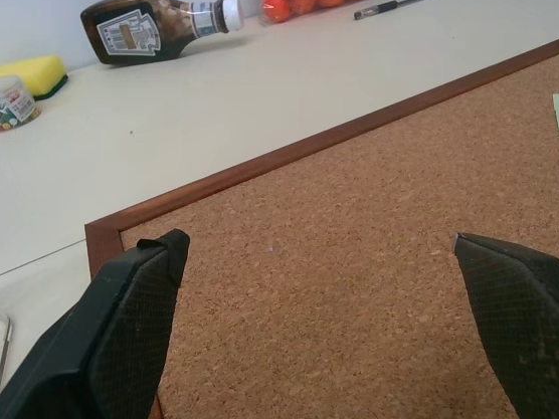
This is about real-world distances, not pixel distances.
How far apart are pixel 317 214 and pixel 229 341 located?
0.080 meters

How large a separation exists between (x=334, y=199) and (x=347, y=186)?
0.51 inches

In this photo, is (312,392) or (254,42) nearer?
(312,392)

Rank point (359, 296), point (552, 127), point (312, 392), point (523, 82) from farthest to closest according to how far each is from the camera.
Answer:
point (523, 82) → point (552, 127) → point (359, 296) → point (312, 392)

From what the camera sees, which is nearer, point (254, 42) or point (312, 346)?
point (312, 346)

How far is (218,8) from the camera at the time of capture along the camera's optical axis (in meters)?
0.461

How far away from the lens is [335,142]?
25.7 centimetres

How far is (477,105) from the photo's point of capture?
264 mm

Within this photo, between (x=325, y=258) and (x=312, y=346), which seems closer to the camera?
(x=312, y=346)

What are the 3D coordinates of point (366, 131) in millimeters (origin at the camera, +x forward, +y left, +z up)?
(263, -58, 52)

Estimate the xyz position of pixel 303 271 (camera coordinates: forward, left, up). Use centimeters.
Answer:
(17.7, -1.1, -2.8)

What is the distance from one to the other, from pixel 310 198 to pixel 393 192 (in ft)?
0.146

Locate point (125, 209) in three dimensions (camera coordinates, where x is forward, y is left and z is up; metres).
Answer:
(0.237, 0.091, 0.000)

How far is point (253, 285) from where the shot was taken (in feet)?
0.578

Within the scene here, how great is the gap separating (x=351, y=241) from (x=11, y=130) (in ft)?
1.296

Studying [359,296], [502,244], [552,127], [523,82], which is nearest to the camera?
[502,244]

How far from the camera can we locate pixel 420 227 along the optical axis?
18.5 centimetres

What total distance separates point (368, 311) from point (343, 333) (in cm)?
1.4

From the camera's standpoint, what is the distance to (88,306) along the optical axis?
6.7 cm

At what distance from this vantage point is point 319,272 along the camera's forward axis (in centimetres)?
17.5

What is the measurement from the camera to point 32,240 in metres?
0.251

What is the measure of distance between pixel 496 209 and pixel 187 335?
0.151 meters

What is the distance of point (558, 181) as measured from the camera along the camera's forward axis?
0.192m
